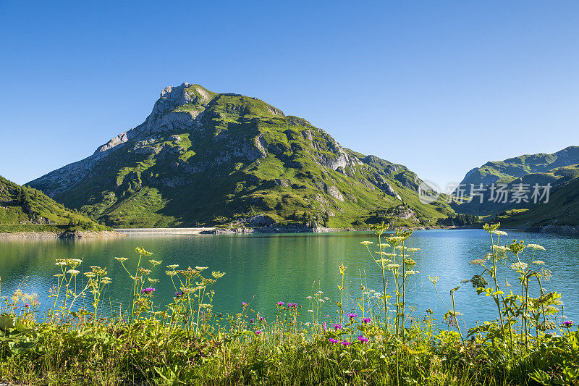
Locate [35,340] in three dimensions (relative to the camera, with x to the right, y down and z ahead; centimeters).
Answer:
(-598, 345, 650)

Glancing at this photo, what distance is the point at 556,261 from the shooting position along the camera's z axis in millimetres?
57312

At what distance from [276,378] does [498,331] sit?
15.7 ft

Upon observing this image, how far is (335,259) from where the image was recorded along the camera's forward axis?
7056 centimetres

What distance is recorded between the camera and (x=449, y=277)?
153 feet

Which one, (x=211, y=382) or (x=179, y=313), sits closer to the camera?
(x=211, y=382)

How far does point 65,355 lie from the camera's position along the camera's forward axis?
21.1 ft

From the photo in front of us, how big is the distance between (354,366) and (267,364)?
1841 millimetres

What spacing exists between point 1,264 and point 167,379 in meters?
89.1

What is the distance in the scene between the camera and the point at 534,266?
2173 inches

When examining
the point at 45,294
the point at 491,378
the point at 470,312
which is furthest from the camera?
the point at 45,294

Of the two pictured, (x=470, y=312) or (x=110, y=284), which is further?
(x=110, y=284)

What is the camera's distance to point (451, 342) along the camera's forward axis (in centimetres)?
612

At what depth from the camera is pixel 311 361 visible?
234 inches

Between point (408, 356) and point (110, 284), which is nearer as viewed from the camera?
point (408, 356)

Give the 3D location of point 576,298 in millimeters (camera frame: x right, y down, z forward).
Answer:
(32967, 12139, 31766)

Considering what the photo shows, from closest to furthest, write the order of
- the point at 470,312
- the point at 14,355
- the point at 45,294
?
the point at 14,355 < the point at 470,312 < the point at 45,294

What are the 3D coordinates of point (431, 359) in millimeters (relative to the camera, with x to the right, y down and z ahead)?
(2712, 3175, 5273)

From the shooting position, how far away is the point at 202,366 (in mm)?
5668

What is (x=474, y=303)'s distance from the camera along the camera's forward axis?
103ft

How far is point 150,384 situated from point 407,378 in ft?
16.0

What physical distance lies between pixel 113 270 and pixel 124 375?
6174cm

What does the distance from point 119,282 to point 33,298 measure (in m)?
42.6
